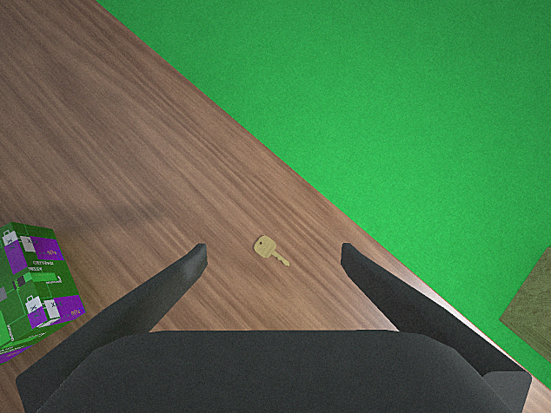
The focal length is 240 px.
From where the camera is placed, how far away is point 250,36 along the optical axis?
1.345 m

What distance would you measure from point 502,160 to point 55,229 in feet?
5.296

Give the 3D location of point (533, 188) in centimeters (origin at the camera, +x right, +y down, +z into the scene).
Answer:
(116.6, -7.9, 109.7)

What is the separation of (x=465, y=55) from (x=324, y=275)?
162.5cm

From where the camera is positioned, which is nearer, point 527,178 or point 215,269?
point 215,269

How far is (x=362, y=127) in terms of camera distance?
3.900 feet

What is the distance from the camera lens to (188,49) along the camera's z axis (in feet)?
4.347

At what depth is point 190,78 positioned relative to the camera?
1275 mm

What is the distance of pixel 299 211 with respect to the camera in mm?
357

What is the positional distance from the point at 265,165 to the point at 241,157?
1.61 inches

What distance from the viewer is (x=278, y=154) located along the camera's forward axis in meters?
1.156

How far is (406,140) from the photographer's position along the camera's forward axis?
1166mm

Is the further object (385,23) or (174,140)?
(385,23)

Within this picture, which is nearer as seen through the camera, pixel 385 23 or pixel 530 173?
pixel 530 173

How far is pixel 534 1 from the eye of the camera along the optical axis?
1387 millimetres

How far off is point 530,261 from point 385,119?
0.866m

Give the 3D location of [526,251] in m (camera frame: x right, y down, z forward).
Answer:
(1.062, 0.191, 1.026)
